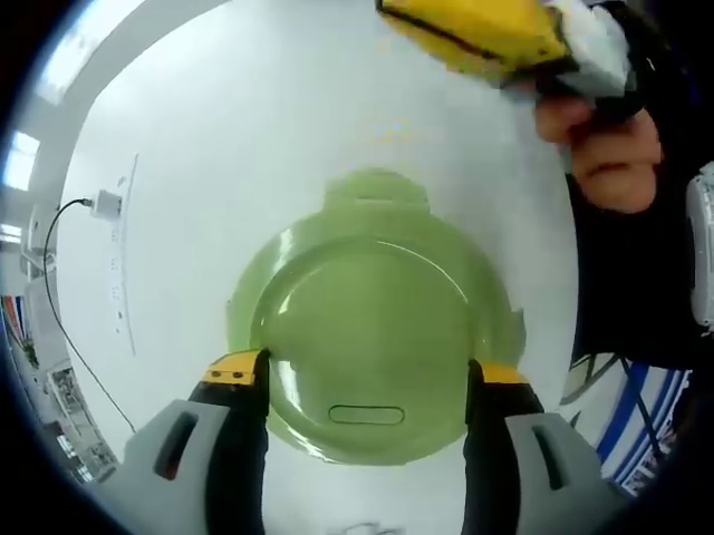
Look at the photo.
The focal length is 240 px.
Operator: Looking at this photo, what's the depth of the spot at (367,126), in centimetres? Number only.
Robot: 19.6
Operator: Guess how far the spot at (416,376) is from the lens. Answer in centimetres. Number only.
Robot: 11.6
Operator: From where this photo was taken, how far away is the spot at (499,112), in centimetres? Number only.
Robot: 19.5
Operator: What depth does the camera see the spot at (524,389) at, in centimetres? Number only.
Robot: 6.8
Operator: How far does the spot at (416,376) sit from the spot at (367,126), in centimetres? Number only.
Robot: 20.7
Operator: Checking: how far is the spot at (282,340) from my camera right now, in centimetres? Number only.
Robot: 11.8
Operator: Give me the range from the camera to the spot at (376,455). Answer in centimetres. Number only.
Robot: 10.8
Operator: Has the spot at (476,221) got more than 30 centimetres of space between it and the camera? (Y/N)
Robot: N
